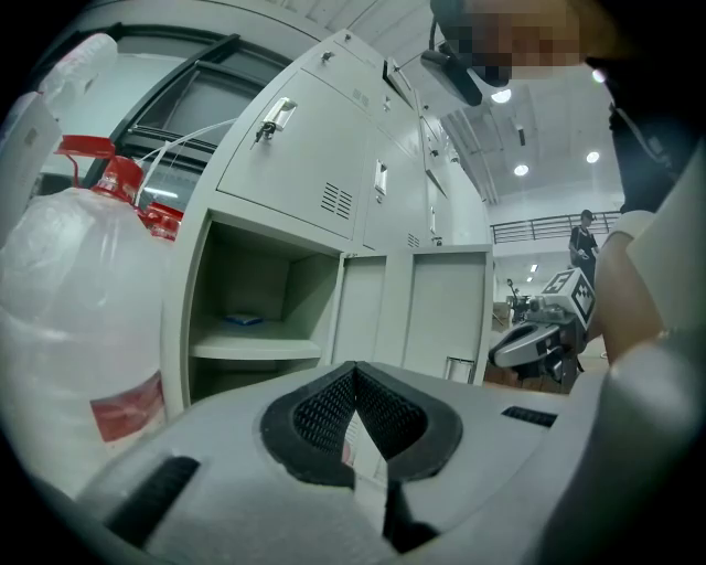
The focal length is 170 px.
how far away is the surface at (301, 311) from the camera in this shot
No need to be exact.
48 centimetres
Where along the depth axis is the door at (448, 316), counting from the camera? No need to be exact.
21 centimetres
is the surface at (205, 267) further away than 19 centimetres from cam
yes
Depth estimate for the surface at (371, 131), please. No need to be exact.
40 centimetres
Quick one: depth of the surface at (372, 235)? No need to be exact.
39 centimetres
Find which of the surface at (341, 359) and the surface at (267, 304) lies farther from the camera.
the surface at (267, 304)
